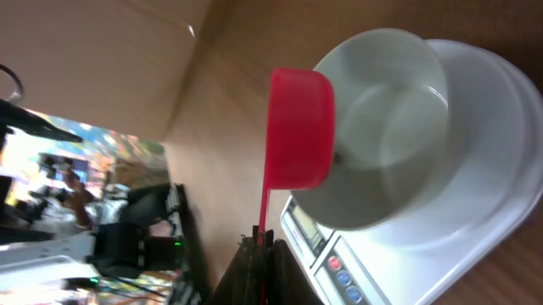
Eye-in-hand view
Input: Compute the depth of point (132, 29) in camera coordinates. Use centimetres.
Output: 78.9
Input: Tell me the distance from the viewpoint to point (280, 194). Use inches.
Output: 13.7
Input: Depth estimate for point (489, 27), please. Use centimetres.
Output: 18.8
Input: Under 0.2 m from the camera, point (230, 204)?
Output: No.
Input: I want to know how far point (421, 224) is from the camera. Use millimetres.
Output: 161
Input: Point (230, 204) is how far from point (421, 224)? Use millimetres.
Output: 337
